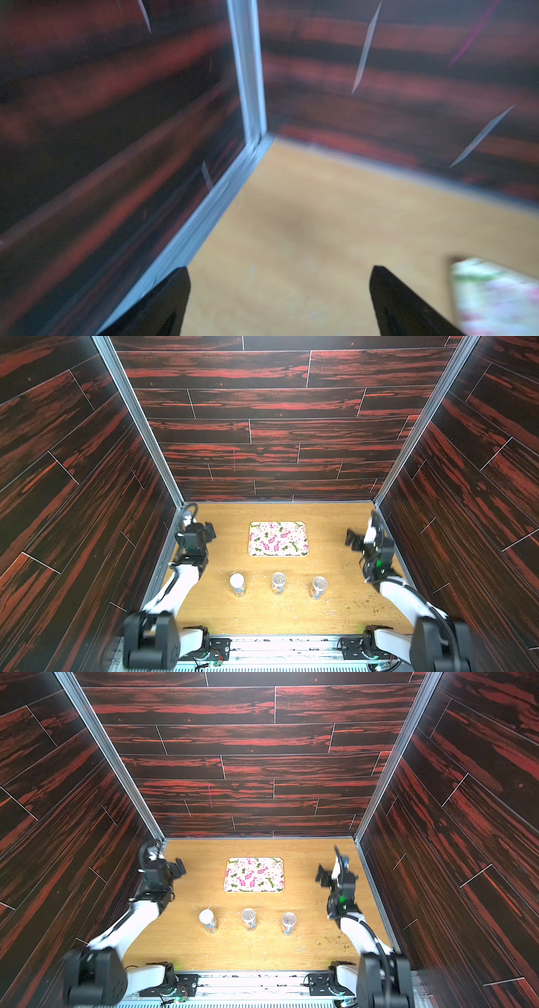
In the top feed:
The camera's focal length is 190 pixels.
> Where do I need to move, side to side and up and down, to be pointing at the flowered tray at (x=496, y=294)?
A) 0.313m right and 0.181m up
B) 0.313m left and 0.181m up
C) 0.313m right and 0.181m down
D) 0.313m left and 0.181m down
C)
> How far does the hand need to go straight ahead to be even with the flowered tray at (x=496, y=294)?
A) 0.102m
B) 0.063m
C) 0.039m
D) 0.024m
A)
